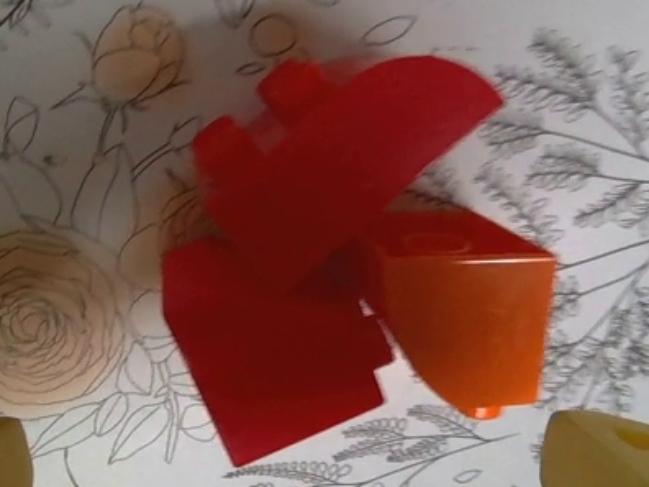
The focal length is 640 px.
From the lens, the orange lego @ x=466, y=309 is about 11.2cm away.
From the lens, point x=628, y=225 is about 15.2cm away.
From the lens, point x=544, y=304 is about 11.5cm away.
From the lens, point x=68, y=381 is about 13.1cm away.
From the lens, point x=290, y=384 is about 10.9cm away.
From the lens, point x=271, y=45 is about 12.1cm away.
